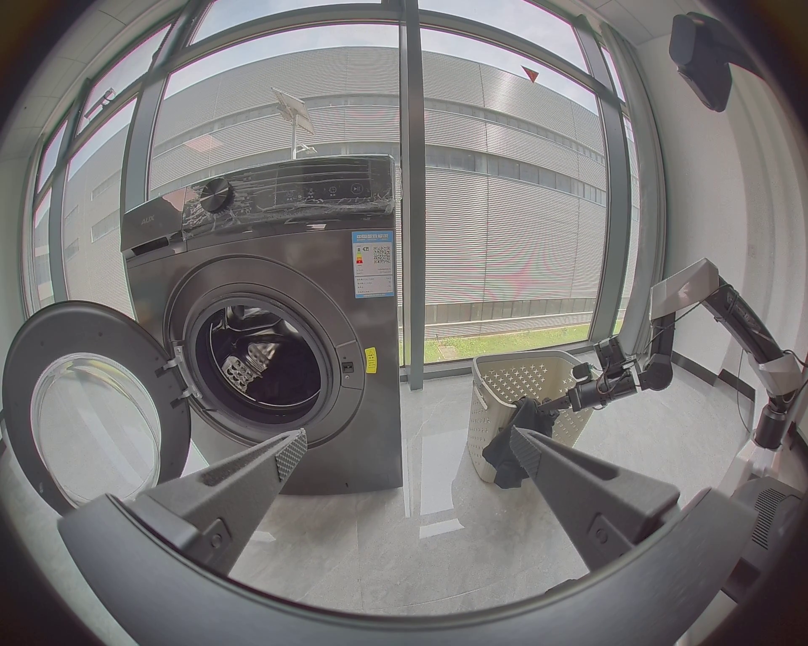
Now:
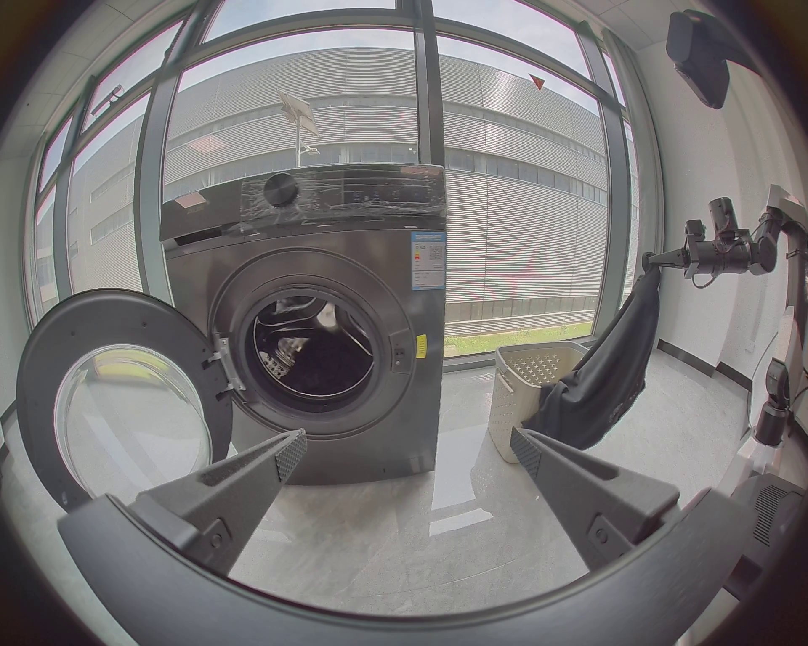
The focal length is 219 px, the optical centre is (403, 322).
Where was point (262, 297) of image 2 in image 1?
[207, 307]
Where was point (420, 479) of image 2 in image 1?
[386, 495]
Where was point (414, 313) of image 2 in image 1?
[361, 323]
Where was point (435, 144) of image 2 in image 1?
[414, 142]
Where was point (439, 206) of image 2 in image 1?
[383, 201]
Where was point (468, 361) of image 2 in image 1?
[452, 367]
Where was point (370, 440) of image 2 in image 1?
[327, 454]
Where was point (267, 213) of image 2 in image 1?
[204, 221]
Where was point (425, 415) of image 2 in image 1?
[385, 432]
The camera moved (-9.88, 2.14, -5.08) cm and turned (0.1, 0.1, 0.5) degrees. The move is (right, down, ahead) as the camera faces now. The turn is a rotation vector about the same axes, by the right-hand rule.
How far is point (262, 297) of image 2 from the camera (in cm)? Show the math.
In image 1: (207, 307)
Lens distortion: too large to triangulate
Depth by eye ≈ 37.8 cm
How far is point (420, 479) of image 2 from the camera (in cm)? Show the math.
In image 1: (386, 495)
Lens distortion: too large to triangulate
Depth by eye ≈ 61.6 cm
